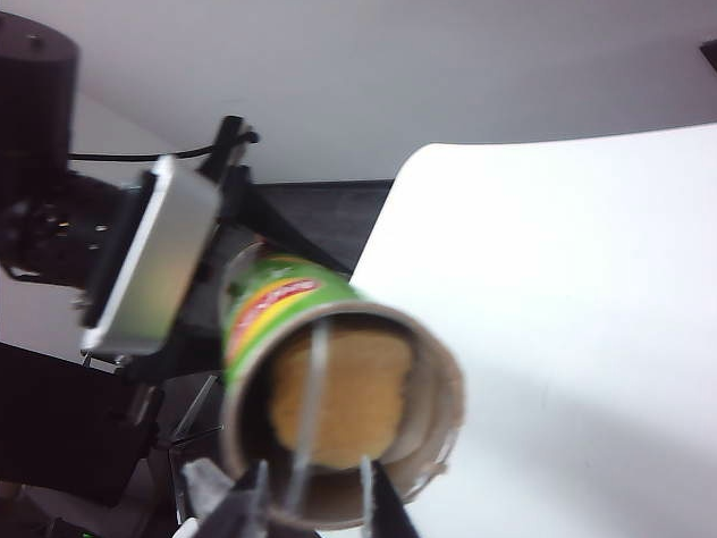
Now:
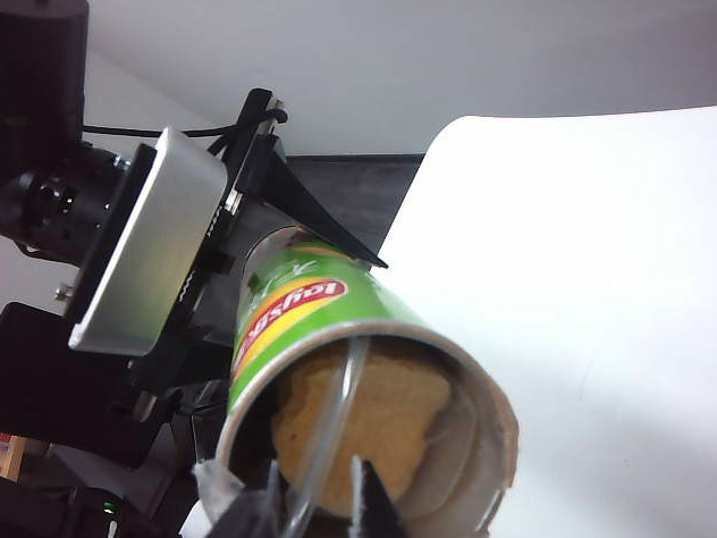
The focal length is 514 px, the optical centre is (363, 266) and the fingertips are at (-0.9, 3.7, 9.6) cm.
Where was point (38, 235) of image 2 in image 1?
[31, 258]
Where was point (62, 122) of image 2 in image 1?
[53, 153]
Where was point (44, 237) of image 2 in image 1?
[38, 260]
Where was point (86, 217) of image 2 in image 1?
[79, 238]
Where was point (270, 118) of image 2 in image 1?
[242, 142]
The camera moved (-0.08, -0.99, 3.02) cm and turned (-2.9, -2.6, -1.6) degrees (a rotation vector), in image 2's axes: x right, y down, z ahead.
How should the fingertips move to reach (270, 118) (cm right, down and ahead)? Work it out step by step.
In image 1: (242, 142)
Lens distortion: small
Corrected for the turn = (242, 142) rotated by (2.9, 2.6, 1.6) degrees = (269, 112)
Parallax in y = 112 - 118 = -6 px, too small to triangulate
Depth by eye: about 25.2 cm
Right of the camera = (x - centre x) * depth / focal length = (270 - 363) * 25.2 / 514 = -4.6 cm
Down from the camera = (y - centre y) * depth / focal length = (118 - 266) * 25.2 / 514 = -7.3 cm
From the fingertips = (right, down, depth) - fingertips = (-4.6, -7.3, 25.2) - (-0.9, 3.7, 9.6) = (-3.7, -11.0, 15.6) cm
Between the fingers? no
